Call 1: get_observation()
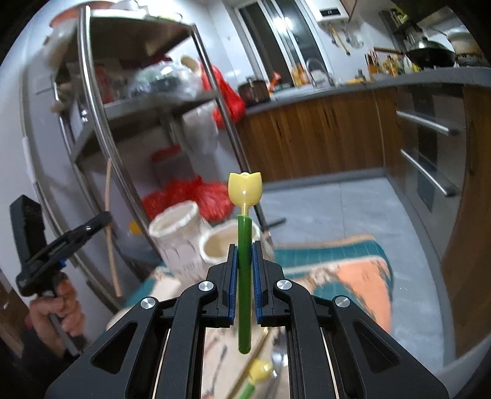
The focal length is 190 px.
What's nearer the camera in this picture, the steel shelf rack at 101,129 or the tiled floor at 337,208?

the steel shelf rack

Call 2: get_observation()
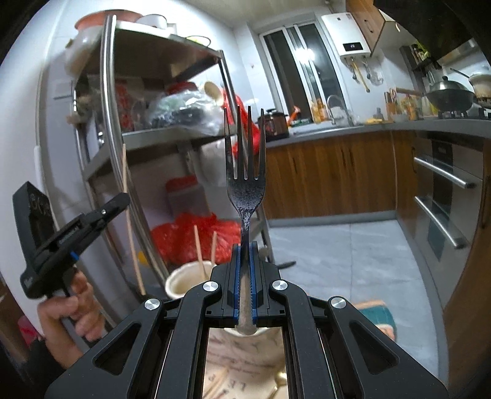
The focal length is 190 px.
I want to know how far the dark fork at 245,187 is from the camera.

4.9 inches

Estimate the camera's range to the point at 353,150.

48.1 inches

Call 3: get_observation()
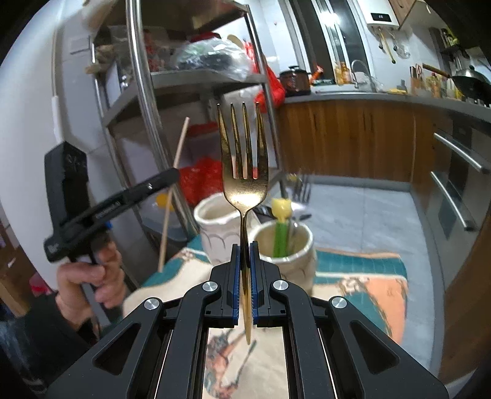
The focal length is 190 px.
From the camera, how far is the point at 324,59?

57.9 inches

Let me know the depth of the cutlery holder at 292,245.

9.7 inches

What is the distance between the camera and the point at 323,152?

56.8 inches

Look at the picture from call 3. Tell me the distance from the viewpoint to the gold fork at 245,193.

5.3 inches

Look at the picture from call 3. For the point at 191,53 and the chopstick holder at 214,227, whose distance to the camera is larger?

the point at 191,53

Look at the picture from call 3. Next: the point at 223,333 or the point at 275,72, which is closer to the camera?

the point at 223,333

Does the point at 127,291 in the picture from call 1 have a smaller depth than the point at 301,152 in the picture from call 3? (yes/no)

yes

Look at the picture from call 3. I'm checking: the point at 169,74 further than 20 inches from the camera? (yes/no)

no

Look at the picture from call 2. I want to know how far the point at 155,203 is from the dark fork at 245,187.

30.5 inches

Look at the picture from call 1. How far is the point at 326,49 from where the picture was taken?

52.1 inches

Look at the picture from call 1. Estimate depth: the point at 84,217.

20.1 inches

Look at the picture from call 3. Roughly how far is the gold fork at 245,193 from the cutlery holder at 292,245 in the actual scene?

5.6 inches

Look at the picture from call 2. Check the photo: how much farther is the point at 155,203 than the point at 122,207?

23.4 inches

